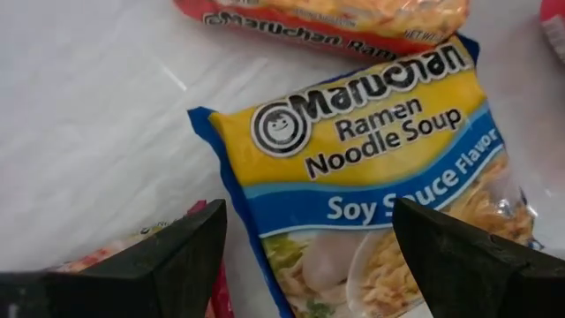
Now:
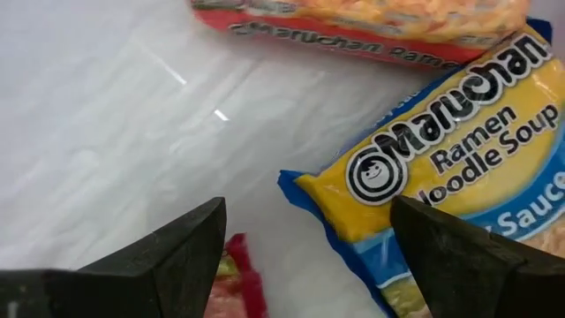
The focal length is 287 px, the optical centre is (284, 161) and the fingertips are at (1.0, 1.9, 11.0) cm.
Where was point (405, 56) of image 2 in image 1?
[363, 50]
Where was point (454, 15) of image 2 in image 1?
[401, 11]
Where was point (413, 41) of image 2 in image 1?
[367, 34]
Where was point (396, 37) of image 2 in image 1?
[351, 30]
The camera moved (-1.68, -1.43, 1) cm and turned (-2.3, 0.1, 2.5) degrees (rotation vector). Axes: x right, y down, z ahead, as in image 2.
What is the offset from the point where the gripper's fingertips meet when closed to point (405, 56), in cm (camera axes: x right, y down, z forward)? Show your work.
Match in image 1: (363, 50)
Lens distortion: small
Corrected for the turn = (363, 50) rotated by (2.3, -0.1, -2.5) degrees = (359, 33)
Disparity in x = 359 - 405 = -46 px
Pixels from centre = 359 - 284 = 75 px
Depth = (focal length × move right - pixels from centre × move ahead) / disparity = (287 × (-1.68) - 75 × 1) / (-46) = (-482.16 - 75) / (-46) = -557.16 / (-46) = 12.1 cm
Right of the camera = (x - centre x) × depth / focal length = (405 - 284) × 12.1 / 287 = 5.1 cm
Down from the camera = (y - centre y) × depth / focal length = (56 - 161) × 12.1 / 287 = -4.4 cm
Offset = (right, down, depth) - fingertips = (5.1, -4.4, 12.1) - (1.0, 1.9, 11.0) = (4.1, -6.3, 1.1) cm
Would the fingertips close on that exact spot? no
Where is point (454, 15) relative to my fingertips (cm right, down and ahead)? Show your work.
Match in image 1: (401, 11)
Lens distortion: small
Corrected for the turn = (401, 11) rotated by (2.3, -0.1, -2.5) degrees = (396, -9)
Disparity in x = 396 - 454 = -58 px
Pixels from centre = 396 - 284 = 112 px
Depth = (focal length × move right - pixels from centre × move ahead) / disparity = (287 × (-1.68) - 112 × 1) / (-58) = (-482.16 - 112) / (-58) = -594.16 / (-58) = 10.2 cm
Right of the camera = (x - centre x) × depth / focal length = (454 - 284) × 10.2 / 287 = 6.0 cm
Down from the camera = (y - centre y) × depth / focal length = (15 - 161) × 10.2 / 287 = -5.2 cm
Offset = (right, down, depth) - fingertips = (6.0, -5.2, 10.2) - (1.0, 1.9, 11.0) = (5.0, -7.1, -0.8) cm
Would the fingertips close on that exact spot? no
